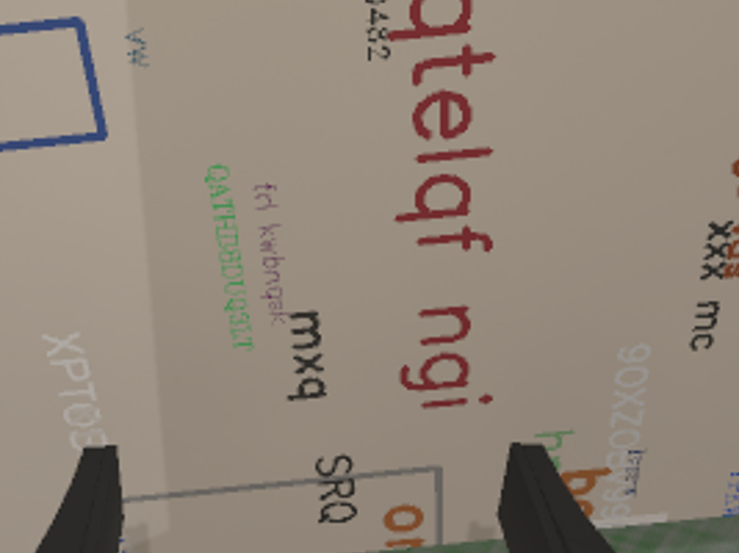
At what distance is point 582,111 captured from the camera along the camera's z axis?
0.443ft

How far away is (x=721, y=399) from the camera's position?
17.1 cm

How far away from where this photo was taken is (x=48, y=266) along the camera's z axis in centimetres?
13.7

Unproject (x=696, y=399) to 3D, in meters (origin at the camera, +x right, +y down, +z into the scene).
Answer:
(0.062, 0.023, 0.171)

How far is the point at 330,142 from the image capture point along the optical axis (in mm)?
132

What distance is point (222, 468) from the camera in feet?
0.542

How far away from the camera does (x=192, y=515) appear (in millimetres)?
171

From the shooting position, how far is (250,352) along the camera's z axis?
0.151 metres

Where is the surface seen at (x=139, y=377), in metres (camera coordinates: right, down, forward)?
(-0.042, 0.018, 0.151)

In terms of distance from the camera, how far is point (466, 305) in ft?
0.499
